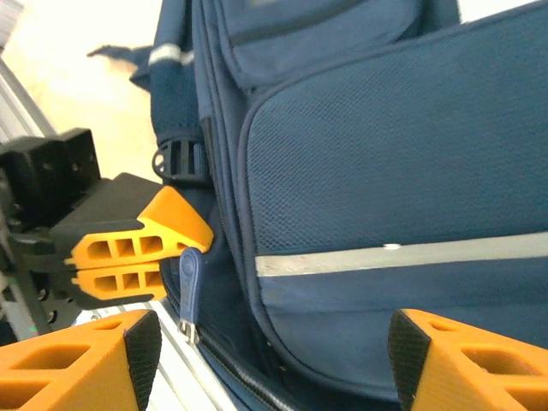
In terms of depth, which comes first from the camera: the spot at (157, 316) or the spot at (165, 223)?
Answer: the spot at (157, 316)
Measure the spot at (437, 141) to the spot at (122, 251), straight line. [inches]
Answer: 6.2 inches
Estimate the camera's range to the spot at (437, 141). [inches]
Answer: 6.1 inches
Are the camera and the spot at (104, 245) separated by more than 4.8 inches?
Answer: yes
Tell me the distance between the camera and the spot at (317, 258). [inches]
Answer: 5.9 inches
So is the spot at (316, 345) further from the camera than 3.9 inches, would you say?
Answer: yes
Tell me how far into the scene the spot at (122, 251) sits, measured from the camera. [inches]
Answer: 6.5 inches
